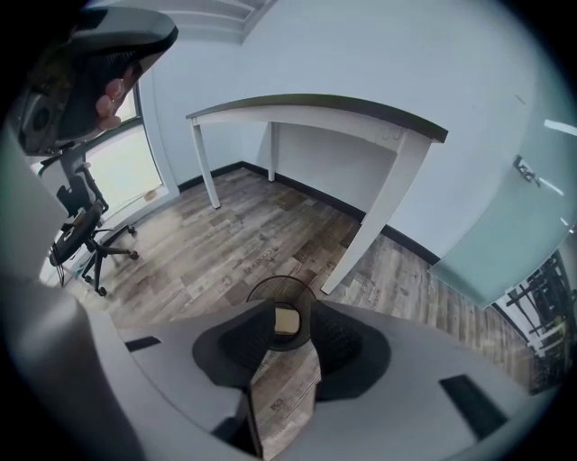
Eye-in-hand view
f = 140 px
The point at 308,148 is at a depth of 1.18m.
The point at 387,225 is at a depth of 1.09m.
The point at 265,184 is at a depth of 1.59m.
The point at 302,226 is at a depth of 1.14m.
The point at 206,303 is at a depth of 0.64m.
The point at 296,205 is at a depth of 1.33m.
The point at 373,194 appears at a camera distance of 1.04m.
